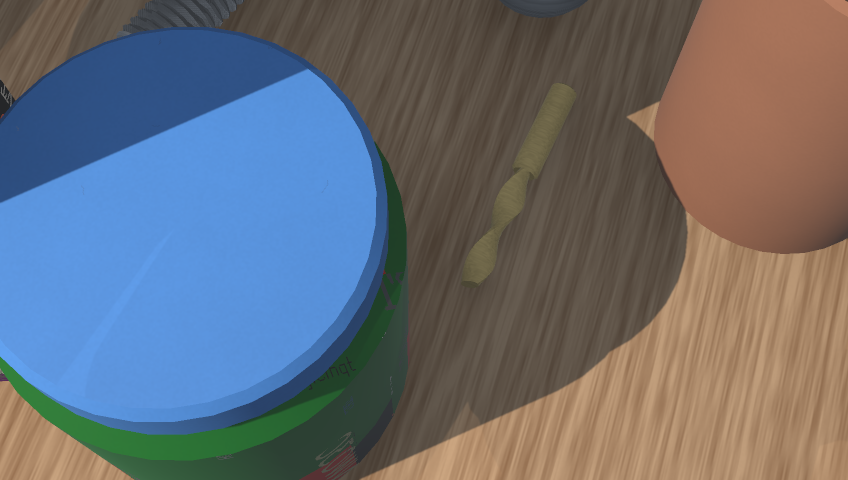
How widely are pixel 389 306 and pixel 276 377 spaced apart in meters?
0.033

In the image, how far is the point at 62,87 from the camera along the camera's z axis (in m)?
0.218

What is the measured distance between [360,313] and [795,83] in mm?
109

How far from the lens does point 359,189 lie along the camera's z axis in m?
0.211

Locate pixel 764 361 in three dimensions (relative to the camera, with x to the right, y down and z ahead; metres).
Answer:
(0.093, 0.033, 0.303)

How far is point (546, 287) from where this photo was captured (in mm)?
311

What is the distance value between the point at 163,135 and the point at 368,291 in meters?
0.051

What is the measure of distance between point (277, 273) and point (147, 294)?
2.4 cm

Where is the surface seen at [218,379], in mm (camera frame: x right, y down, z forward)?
(-37, 25, 197)

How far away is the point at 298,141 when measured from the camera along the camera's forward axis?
214 mm

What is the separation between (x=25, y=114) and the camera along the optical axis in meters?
0.216

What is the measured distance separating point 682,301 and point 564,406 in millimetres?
45

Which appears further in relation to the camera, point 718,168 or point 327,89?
point 718,168

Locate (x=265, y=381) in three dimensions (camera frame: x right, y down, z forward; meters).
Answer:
(-0.028, 0.025, 0.197)

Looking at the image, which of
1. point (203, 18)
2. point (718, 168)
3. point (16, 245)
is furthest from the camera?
point (203, 18)

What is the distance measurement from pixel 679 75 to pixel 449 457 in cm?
11.9

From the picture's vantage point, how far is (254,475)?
0.776 ft

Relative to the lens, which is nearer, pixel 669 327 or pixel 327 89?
pixel 327 89

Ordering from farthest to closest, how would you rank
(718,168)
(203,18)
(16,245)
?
(203,18) → (718,168) → (16,245)

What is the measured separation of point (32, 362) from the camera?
19.8 centimetres

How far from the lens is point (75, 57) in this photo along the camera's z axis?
0.222 m

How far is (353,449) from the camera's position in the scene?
267mm

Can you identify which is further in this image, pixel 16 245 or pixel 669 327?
pixel 669 327
